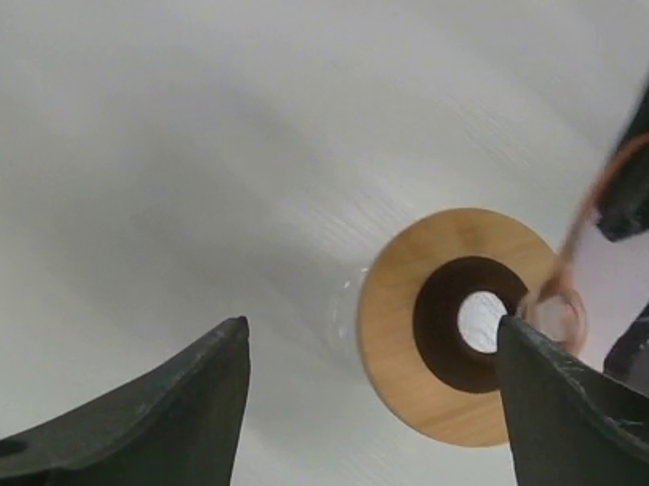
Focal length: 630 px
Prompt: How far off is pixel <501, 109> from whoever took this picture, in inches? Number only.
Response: 19.6

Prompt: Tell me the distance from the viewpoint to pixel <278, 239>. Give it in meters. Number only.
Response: 0.446

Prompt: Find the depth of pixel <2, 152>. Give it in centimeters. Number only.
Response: 42.2

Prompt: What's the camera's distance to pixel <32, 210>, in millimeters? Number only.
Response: 419

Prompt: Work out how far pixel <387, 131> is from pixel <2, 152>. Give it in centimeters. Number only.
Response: 26.3

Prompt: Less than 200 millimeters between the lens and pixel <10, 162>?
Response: No.

